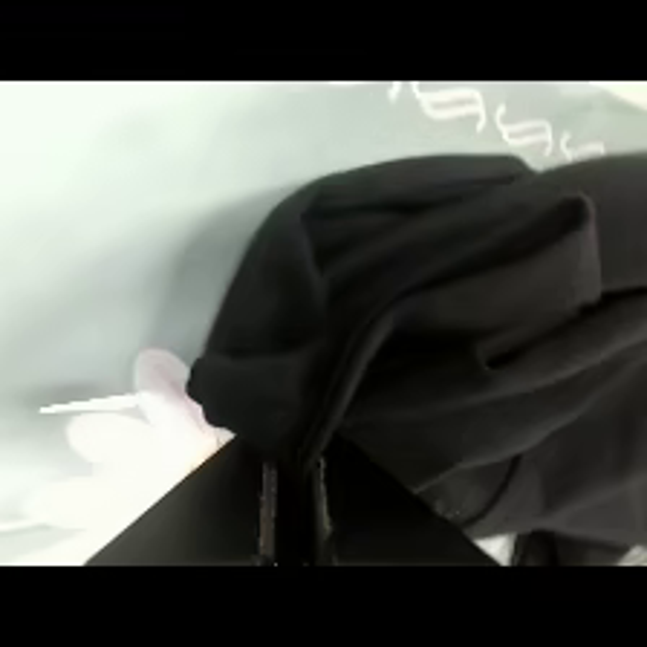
**What's the camera depth reading for the spot at pixel (x=166, y=160)?
[1] 210 mm [2] 87 mm [3] 135 mm**
[3]

**Using depth, how far is the spot at pixel (x=50, y=504) from the spot at pixel (x=24, y=495) (millimeters)? No need to be exact.**
8 mm

**camera to the spot at pixel (x=437, y=174) distance pls
[1] 173 mm [2] 330 mm**
[1]

**Work out how far the spot at pixel (x=330, y=218) is from the camera's viewpoint.
[1] 164 mm [2] 89 mm**
[1]

**Give the depth of the spot at pixel (x=24, y=495) relative to the camera.
[1] 157 mm [2] 320 mm [3] 77 mm**
[1]

**What is the true 3D distance from the spot at pixel (x=168, y=411) to the spot at pixel (x=166, y=160)?
[1] 115 mm [2] 63 mm**
[2]

